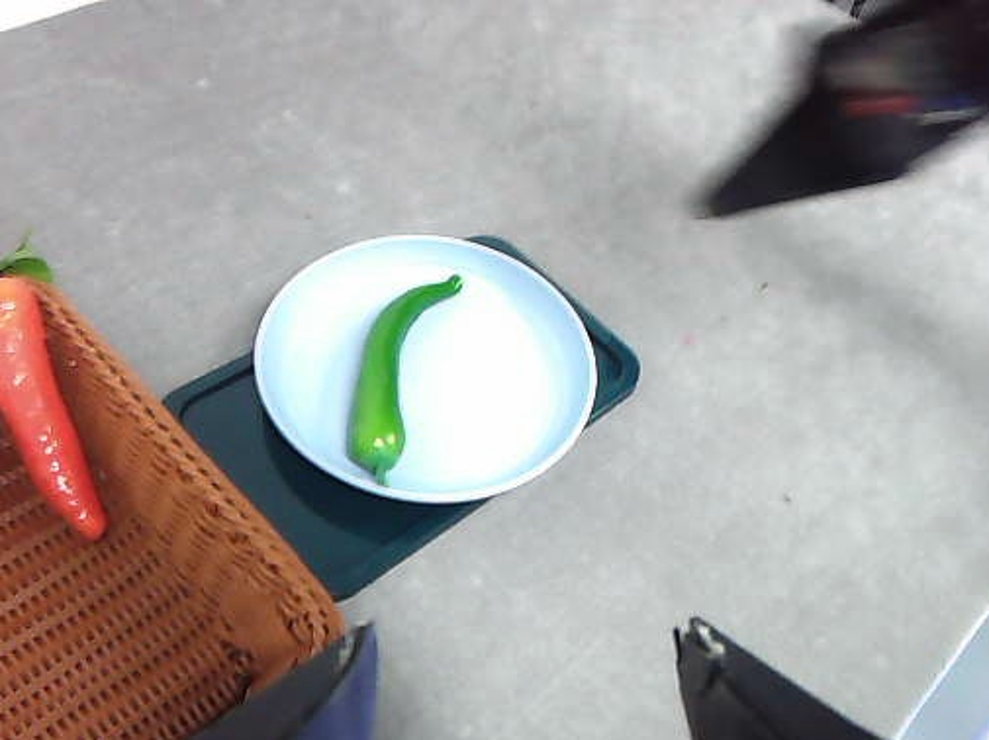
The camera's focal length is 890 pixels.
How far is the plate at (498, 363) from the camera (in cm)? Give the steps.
Real span ≈ 20.4 cm
Edges: (255, 369), (594, 369)
Span in the image = 594 − 255 = 339 px
Depth = focal length × real span / span in the image = 890 × 20.4 / 339 = 53.6 cm
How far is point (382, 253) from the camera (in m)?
0.590
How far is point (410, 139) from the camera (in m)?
0.678
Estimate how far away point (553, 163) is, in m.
0.688
